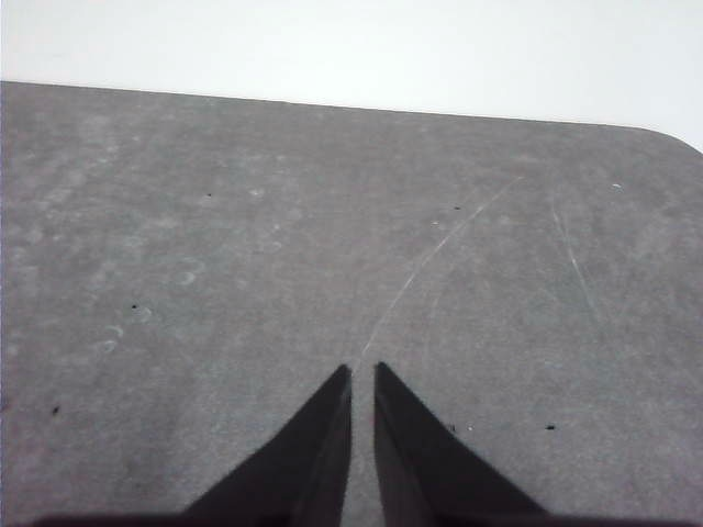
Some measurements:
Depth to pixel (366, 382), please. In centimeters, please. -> The camera is 27.4 centimeters from pixel (366, 382).
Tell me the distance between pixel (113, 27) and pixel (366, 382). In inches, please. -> That's roughly 23.1 inches.
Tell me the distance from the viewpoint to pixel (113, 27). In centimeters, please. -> That's 61.8 centimeters.
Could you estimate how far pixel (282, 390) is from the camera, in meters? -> Its depth is about 0.265 meters.
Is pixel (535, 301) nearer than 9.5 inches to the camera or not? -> nope
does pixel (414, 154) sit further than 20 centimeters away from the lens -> yep
